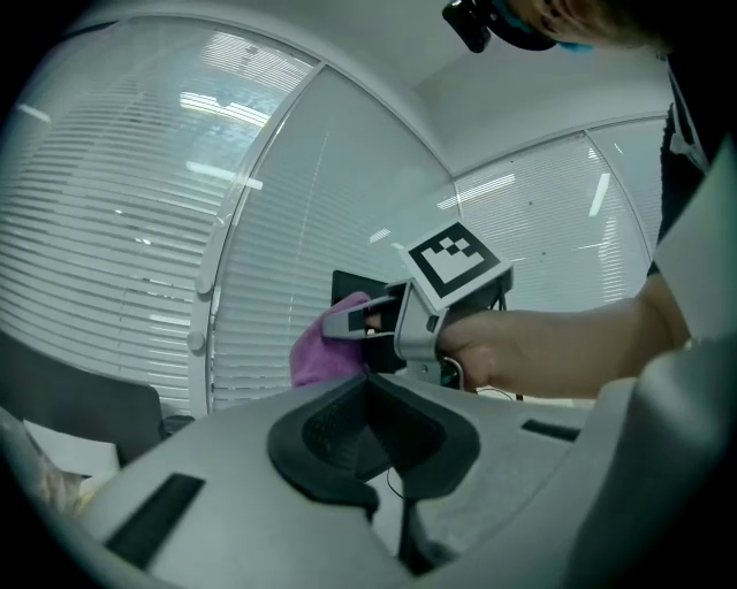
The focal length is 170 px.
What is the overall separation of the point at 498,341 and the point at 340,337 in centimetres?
13.4

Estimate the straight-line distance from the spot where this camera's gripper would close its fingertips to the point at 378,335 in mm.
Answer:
37

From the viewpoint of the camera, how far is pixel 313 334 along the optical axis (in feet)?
0.633

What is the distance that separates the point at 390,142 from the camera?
2.344 ft

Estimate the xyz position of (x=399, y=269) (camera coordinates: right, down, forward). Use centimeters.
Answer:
(10.2, -8.2, 60.7)

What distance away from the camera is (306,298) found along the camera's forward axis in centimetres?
37.6

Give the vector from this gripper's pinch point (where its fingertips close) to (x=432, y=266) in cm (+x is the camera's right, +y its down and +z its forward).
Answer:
(3.6, -7.2, 0.7)

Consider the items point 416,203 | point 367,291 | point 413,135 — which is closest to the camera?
point 367,291

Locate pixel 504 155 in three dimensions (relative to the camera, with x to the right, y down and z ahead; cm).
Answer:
(103.3, -105.4, 91.9)

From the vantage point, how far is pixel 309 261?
1.278 ft

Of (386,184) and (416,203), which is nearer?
(386,184)

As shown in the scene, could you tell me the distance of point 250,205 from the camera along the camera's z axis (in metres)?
0.304

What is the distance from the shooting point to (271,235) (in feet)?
1.095

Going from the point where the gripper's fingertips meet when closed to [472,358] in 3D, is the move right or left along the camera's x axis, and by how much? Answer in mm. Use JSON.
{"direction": "right", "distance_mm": 64}

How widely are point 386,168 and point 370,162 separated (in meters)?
0.098

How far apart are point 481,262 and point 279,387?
393 millimetres

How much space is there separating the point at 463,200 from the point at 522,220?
48.9 centimetres

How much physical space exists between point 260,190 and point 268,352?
35.3cm

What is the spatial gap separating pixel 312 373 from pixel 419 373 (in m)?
0.113

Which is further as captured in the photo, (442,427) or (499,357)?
(499,357)

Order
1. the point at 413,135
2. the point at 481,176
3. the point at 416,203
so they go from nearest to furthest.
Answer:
the point at 416,203, the point at 413,135, the point at 481,176

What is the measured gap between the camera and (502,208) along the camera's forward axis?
0.963 m

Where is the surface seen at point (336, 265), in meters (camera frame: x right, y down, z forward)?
(-0.086, -0.072, 0.439)

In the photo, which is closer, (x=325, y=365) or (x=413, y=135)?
(x=325, y=365)

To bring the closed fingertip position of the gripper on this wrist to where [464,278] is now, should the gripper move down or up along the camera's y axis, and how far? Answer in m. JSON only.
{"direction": "up", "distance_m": 0.062}

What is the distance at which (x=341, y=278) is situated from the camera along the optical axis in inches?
10.19

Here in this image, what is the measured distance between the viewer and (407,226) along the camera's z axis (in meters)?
0.680
